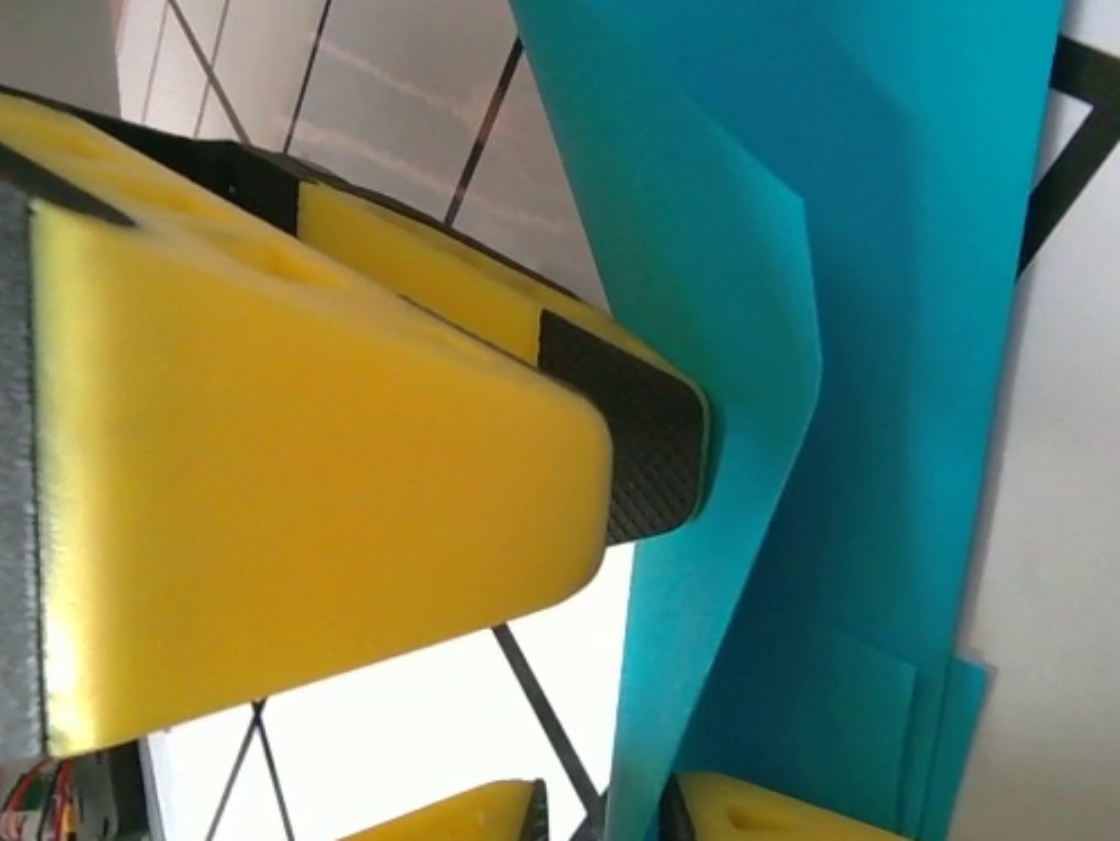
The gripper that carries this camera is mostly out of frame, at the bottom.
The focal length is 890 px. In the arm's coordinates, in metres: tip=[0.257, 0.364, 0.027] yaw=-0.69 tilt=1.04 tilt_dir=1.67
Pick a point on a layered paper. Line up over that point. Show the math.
Layered paper: at (880, 284)
Spot straight below the gripper: (625, 820)
Gap right in the picture: about 0.029 m
Gap up in the picture: about 0.053 m
Picture right, in the arm's axes = (cos(yaw), sin(yaw)) = (cos(-0.69), sin(-0.69)) = (0.771, -0.637)
Picture up, in the arm's axes = (-sin(yaw), cos(yaw)) = (0.637, 0.771)
Move = gap right * picture right + gap up * picture up = 0.029 * (0.771, -0.637) + 0.053 * (0.637, 0.771) = (0.056, 0.022) m
Target = tip + move = (0.257, 0.364) + (0.056, 0.022) = (0.313, 0.386) m
Distance to move = sqrt(0.056^2 + 0.022^2) = 0.060 m
Lined up before the move (within 0.02 m)? 0.060 >= 0.02, so no
